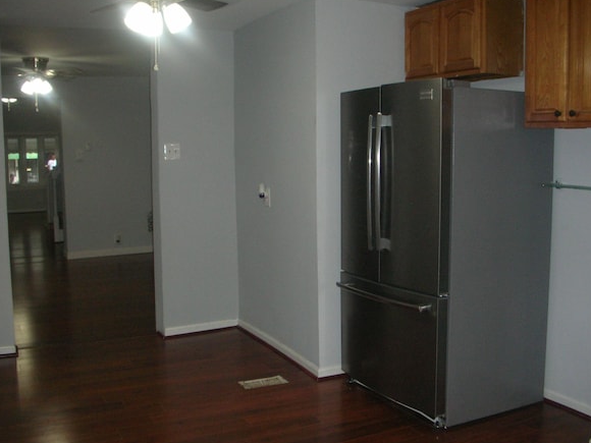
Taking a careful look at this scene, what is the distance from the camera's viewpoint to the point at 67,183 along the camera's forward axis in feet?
29.0

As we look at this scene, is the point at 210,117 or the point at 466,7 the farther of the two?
the point at 210,117

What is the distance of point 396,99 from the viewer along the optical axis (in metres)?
3.50

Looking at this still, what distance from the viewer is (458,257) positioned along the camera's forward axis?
3.33m

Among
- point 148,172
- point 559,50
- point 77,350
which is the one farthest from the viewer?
point 148,172

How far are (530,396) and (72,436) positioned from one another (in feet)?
8.21

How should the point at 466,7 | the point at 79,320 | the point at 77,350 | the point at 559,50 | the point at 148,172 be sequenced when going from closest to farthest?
the point at 559,50 → the point at 466,7 → the point at 77,350 → the point at 79,320 → the point at 148,172

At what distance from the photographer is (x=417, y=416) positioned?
3.57 m

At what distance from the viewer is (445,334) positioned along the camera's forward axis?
3.35 meters

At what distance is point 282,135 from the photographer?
14.7ft

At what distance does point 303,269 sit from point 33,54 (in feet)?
13.7

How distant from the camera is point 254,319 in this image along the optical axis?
5146 mm

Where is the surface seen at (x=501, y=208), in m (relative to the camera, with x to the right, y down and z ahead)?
(1.09, -0.07, 3.45)

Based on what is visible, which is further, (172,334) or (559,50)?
(172,334)

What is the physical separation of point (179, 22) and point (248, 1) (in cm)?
116

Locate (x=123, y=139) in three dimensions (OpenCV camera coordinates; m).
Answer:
(-2.38, -1.14, 9.10)

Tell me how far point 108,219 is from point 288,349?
5249 mm

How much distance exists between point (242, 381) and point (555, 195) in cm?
221

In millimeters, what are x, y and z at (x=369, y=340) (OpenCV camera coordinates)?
(434, 700, 3825)

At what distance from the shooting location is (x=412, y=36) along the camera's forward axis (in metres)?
4.17

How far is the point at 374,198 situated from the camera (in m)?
3.67

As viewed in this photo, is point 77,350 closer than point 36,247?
Yes

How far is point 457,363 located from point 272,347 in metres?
1.76
